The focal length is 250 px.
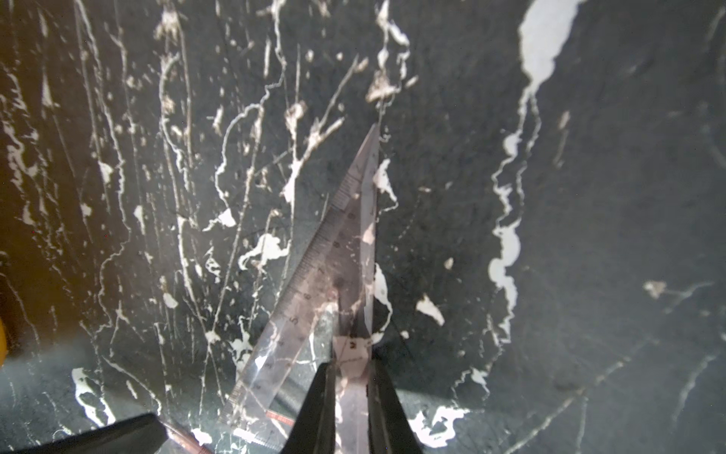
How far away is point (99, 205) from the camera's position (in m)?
0.102

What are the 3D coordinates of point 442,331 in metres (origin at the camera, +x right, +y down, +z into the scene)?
(0.031, 0.032, 0.086)

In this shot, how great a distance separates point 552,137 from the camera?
0.065 m

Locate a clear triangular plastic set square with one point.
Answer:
(337, 252)

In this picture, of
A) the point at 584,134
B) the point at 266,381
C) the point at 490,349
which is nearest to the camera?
the point at 584,134

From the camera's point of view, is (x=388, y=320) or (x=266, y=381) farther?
(x=266, y=381)

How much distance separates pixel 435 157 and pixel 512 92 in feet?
0.075

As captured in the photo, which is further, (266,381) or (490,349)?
(266,381)

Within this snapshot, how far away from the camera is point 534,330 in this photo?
0.261ft

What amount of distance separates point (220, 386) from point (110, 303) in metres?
0.061

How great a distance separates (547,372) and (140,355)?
17.1 centimetres

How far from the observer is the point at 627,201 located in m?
0.065

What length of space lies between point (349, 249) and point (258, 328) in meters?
0.052

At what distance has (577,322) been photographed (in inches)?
3.00

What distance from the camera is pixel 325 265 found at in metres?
0.088

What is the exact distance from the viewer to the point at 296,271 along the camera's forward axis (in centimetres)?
9.1

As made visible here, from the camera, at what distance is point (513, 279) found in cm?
7.7

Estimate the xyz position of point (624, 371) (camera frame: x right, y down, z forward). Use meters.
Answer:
(0.083, 0.040, 0.077)
